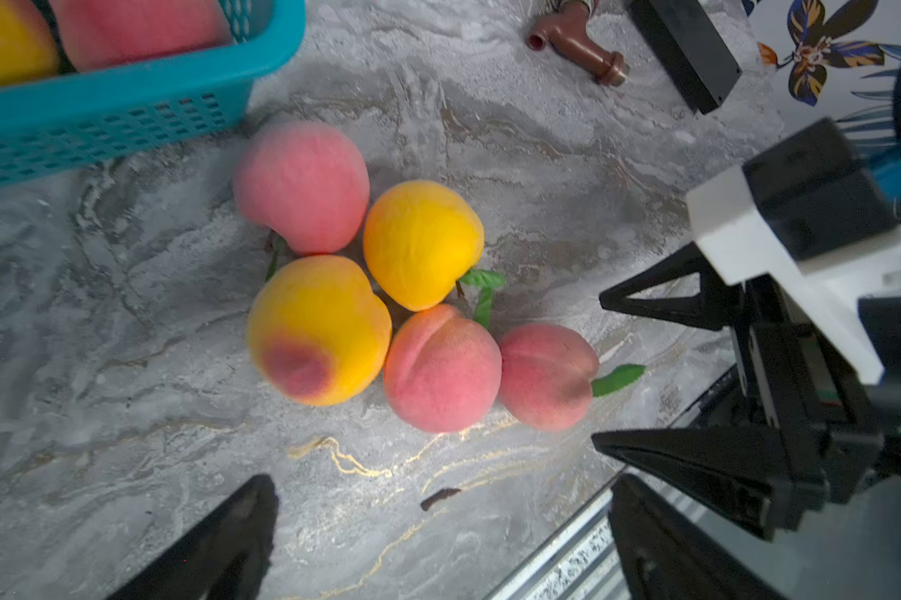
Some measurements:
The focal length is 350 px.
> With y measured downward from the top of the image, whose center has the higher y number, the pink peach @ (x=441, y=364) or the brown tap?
the pink peach
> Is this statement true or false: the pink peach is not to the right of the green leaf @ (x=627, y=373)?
true
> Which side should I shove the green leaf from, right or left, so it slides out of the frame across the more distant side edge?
right
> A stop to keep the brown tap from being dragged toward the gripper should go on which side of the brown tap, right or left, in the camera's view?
left
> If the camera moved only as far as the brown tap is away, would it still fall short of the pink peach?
no
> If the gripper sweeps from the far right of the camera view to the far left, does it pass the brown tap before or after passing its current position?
before
